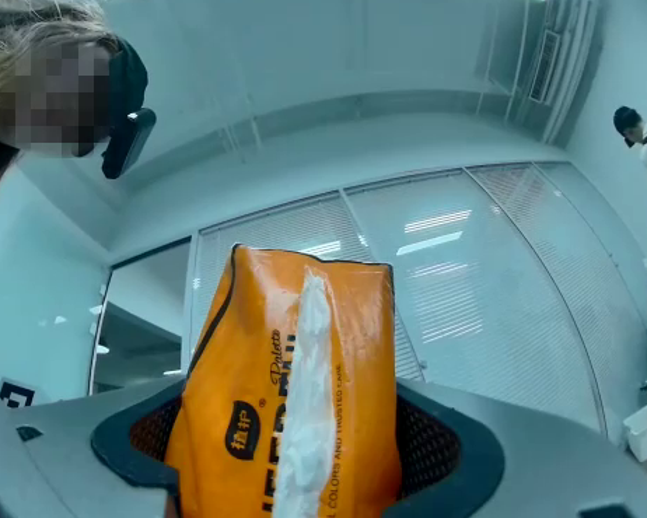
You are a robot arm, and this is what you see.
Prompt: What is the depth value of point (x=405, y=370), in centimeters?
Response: Maybe 85.8 centimeters.

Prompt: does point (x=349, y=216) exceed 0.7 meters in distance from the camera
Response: Yes.

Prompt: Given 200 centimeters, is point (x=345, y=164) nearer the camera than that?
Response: Yes.

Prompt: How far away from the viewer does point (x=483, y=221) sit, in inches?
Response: I'd estimate 50.2 inches.

